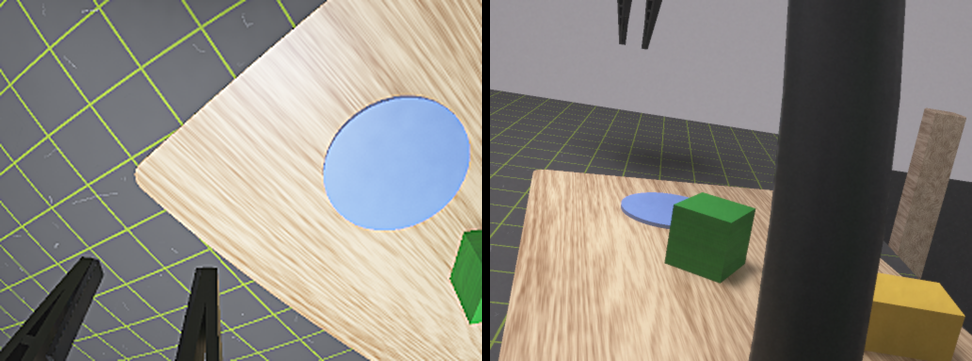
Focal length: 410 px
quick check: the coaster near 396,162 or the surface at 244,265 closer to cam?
The coaster near 396,162.
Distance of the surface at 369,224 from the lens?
Somewhere near 0.268 m.
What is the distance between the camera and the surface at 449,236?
Close to 0.277 m.
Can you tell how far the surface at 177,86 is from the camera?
Its depth is about 0.232 m.
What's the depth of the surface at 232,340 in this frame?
Close to 0.358 m.
